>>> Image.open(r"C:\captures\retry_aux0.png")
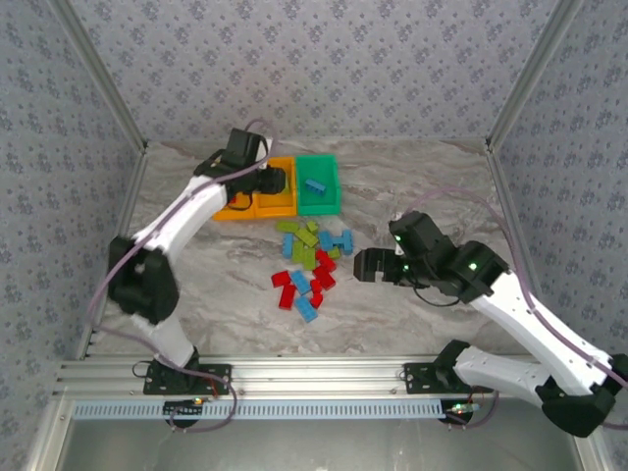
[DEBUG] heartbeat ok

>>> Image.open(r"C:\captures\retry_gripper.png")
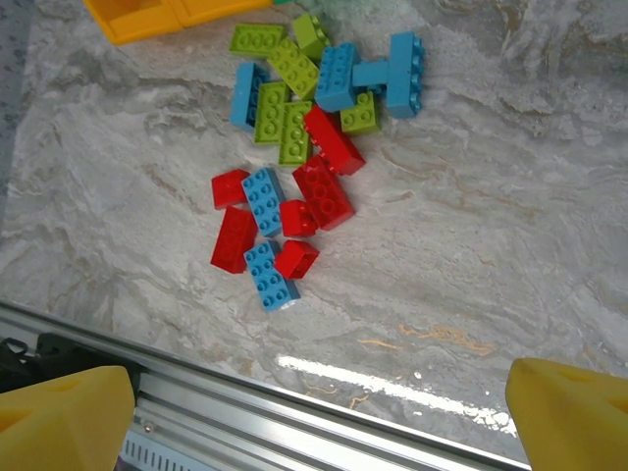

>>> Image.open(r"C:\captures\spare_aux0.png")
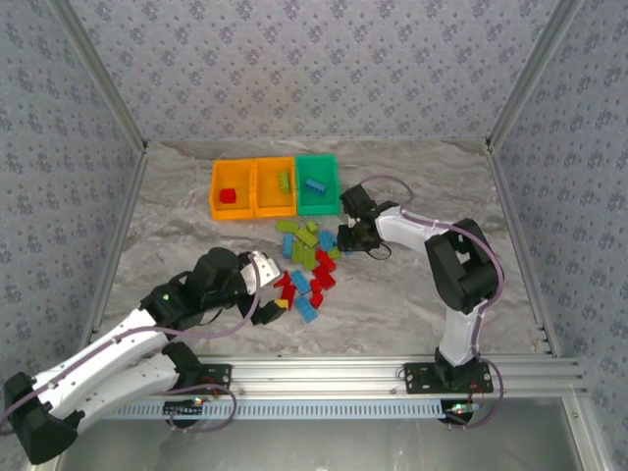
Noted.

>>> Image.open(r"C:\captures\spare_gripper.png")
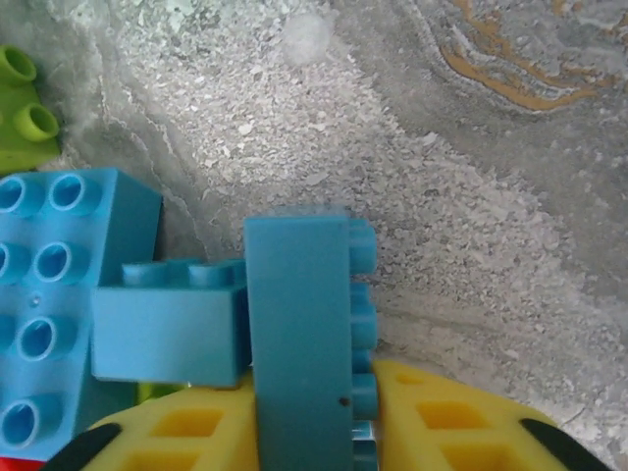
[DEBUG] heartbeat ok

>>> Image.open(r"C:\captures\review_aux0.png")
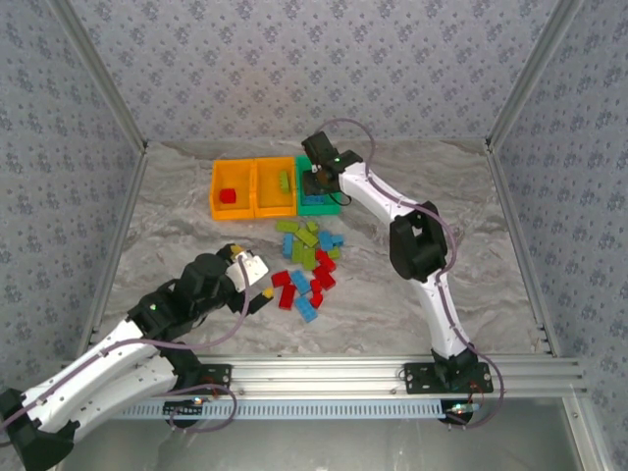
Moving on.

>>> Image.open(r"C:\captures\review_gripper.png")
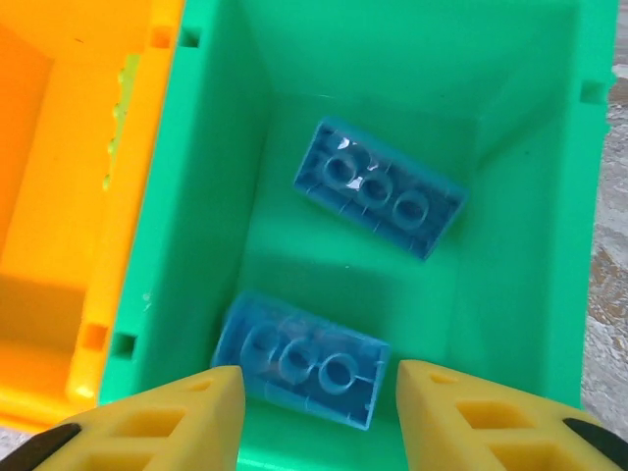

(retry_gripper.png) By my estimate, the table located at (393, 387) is 33.2 cm from the camera.
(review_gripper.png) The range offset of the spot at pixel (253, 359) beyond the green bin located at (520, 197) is 2.1 cm.
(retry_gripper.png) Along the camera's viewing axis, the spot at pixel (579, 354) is 27.7 cm out.
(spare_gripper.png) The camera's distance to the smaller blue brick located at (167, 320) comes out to 7.8 cm.
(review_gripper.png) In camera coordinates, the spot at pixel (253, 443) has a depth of 13.1 cm.
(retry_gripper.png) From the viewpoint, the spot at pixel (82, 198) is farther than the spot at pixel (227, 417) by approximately 12.7 cm.
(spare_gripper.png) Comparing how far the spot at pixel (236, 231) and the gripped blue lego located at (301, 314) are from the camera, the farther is the spot at pixel (236, 231).
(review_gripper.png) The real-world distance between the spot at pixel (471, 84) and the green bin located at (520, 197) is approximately 5.0 cm.
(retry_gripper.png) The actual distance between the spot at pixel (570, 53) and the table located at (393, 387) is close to 30.5 cm.
